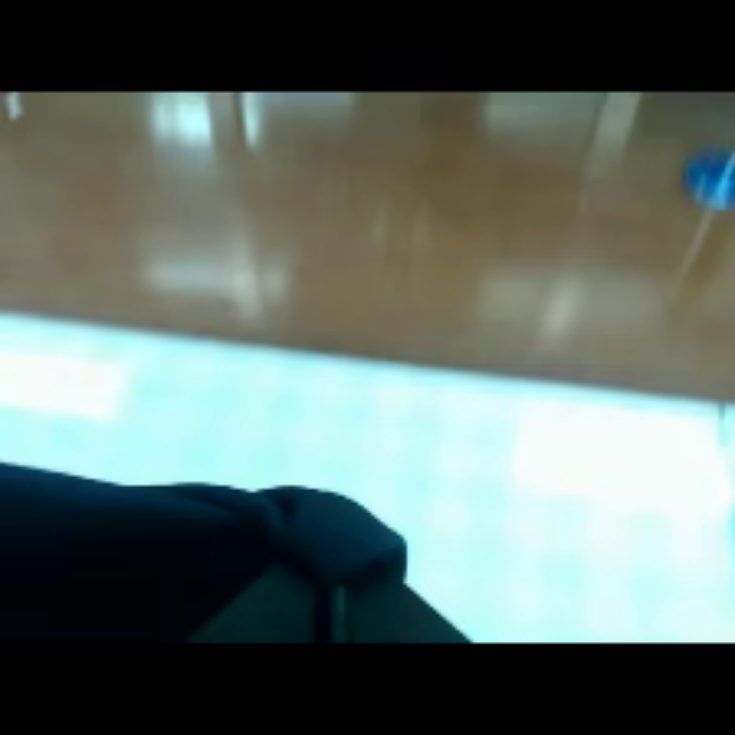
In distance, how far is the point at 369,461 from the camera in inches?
30.73

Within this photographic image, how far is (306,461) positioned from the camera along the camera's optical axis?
2.559ft

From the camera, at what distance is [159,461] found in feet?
2.541

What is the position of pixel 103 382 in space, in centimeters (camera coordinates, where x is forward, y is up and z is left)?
(82.7, 2.9, 23.7)

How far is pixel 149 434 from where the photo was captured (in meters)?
0.792

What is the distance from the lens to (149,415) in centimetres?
80.5

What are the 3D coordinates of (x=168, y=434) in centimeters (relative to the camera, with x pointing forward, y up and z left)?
(79.3, -2.8, 15.8)

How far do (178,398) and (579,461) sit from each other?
42.8cm

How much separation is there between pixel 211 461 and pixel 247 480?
0.149ft

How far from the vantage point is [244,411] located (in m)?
0.812

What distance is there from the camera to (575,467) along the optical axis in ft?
2.530

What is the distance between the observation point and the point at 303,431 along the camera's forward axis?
0.800 m

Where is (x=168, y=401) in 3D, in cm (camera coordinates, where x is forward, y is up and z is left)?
(81.5, 0.7, 16.3)

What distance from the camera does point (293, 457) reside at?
0.782 meters
